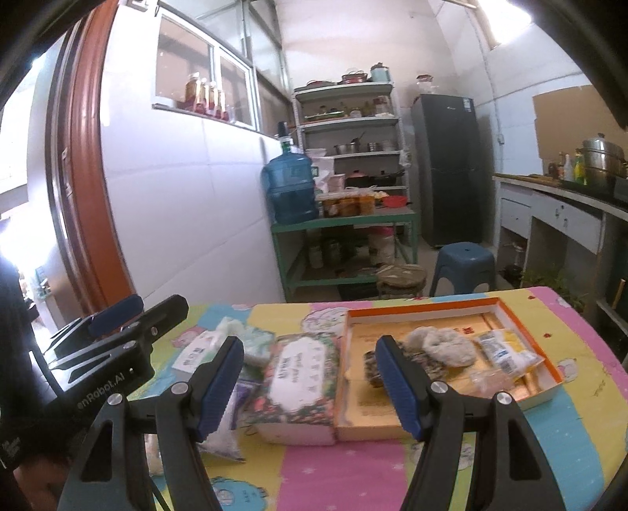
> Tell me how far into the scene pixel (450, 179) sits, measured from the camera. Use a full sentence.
The z-distance from the camera to pixel (450, 179) is 1.816m.
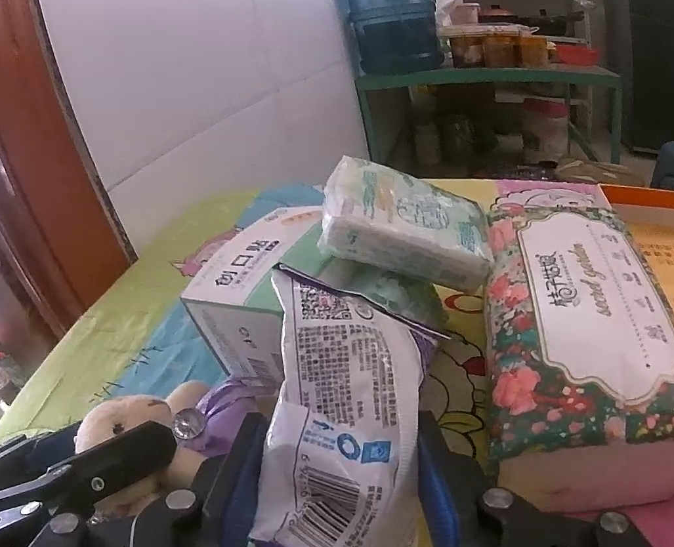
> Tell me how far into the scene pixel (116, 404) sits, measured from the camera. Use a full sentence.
The z-distance from the camera to pixel (116, 404) is 0.149m.
